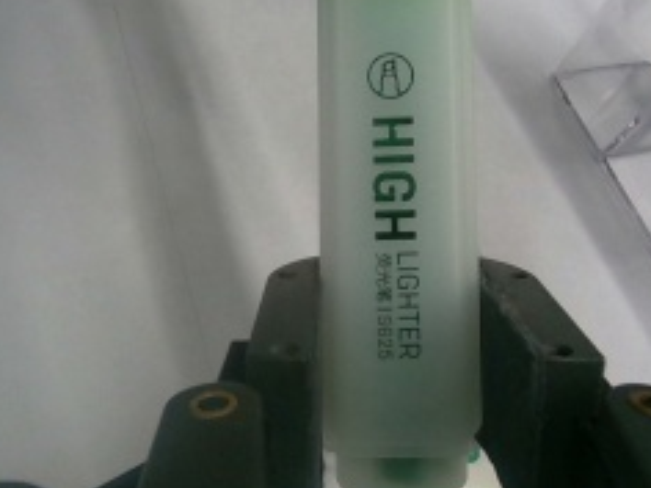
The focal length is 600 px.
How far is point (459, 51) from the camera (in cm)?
8.9
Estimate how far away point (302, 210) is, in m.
0.187
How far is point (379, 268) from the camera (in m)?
0.088
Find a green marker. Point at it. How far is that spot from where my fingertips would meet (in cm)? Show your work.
Where the fingertips would meet: pixel (391, 309), depth: about 11.2 cm
Green marker: pixel (398, 252), depth: about 8.8 cm
Ahead = object depth - fingertip depth = 8.8 - 11.2 = -2.4 cm
Right of the fingertips: about -0.1 cm
Down from the fingertips: about -1.0 cm
Straight-line distance = sqrt(ahead^2 + right^2 + down^2) = sqrt((-2.4)^2 + (-0.1)^2 + (-1.0)^2) = 2.6 cm
